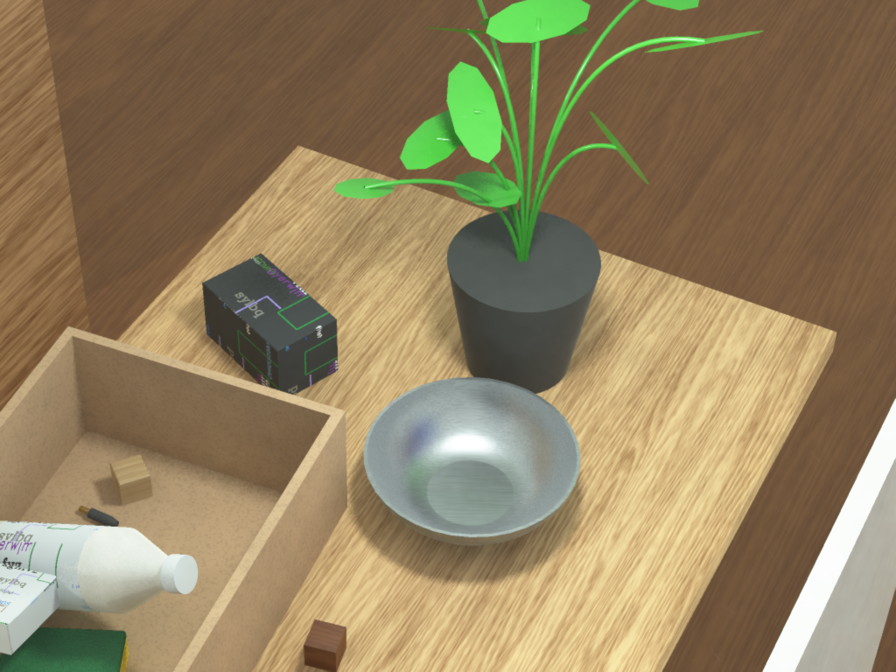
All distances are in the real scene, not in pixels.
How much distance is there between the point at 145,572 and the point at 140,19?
251.0 cm

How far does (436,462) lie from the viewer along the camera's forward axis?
171.6cm

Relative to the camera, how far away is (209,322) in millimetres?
1816

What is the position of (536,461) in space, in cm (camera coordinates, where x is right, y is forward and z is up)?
(7.8, 170.6, -11.0)

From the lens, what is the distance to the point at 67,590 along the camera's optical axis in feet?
4.95

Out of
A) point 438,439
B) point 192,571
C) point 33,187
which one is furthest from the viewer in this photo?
point 33,187

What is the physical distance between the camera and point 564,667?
156.5cm

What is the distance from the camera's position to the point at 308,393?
70.14 inches

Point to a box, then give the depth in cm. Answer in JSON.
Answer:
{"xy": [270, 325], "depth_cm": 174.8}

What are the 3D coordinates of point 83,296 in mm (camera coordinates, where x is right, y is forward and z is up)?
(-452, 2407, 49)

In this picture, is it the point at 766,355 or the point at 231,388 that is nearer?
the point at 231,388

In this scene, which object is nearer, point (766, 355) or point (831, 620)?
point (831, 620)

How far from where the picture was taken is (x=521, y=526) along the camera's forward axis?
5.426 ft

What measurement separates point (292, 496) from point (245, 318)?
0.27m

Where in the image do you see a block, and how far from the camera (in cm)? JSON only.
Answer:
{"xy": [325, 646], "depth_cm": 154.1}

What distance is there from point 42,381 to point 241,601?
0.939 ft

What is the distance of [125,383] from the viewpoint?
5.486 feet

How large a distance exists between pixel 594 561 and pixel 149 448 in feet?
1.33

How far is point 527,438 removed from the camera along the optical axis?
1.72 meters
